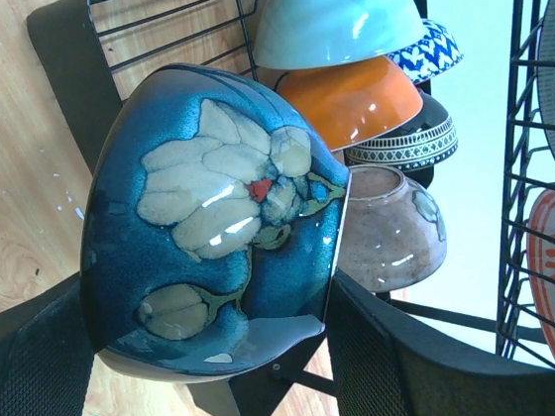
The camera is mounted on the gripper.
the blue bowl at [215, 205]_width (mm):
73
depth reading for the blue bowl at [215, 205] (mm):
113
